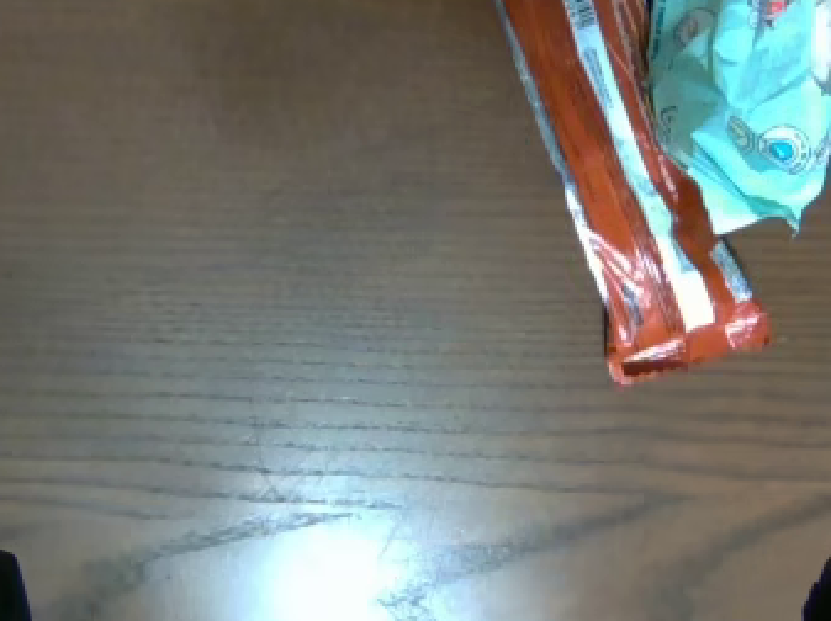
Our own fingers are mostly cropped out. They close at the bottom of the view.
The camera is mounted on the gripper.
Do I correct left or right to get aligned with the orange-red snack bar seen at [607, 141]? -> Right
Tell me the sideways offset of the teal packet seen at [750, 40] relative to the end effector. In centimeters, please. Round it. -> 9 cm to the right
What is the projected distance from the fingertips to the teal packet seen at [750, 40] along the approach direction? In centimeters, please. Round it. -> Approx. 15 cm
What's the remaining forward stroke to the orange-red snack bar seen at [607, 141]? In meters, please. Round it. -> Approx. 0.16 m
